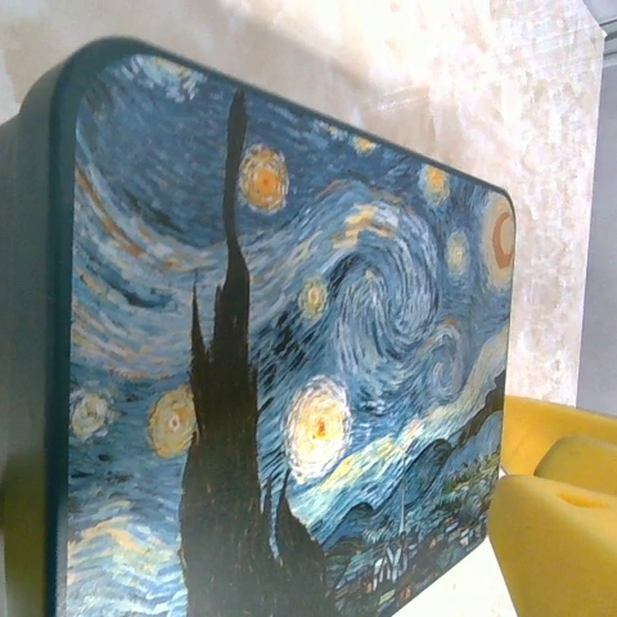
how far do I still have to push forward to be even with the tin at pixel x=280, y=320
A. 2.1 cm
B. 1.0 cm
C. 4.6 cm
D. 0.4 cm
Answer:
A.
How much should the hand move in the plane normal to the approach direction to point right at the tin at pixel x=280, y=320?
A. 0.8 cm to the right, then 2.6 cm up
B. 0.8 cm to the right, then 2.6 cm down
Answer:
A.
